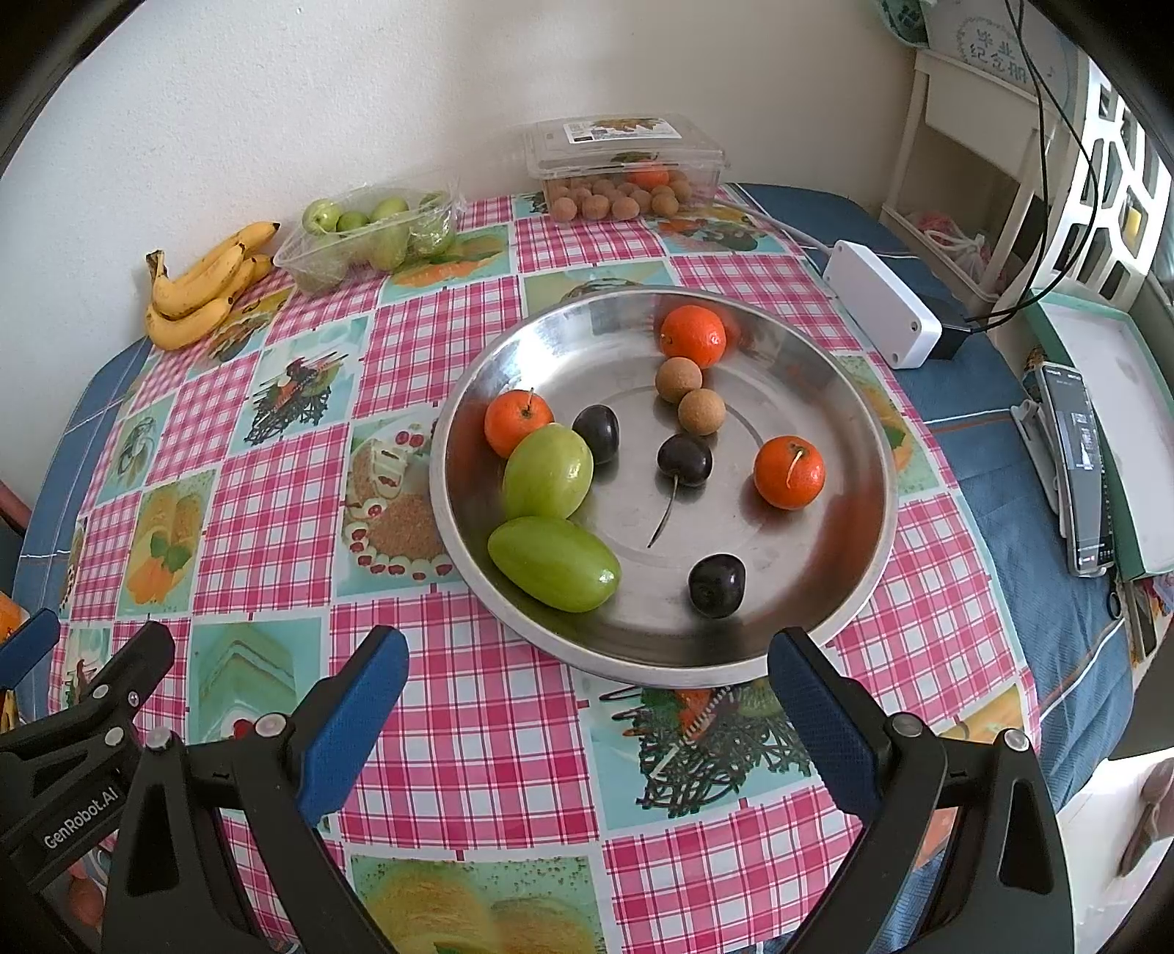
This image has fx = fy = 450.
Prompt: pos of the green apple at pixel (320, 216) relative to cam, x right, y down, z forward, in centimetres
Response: (-27.4, -29.7, 33.6)

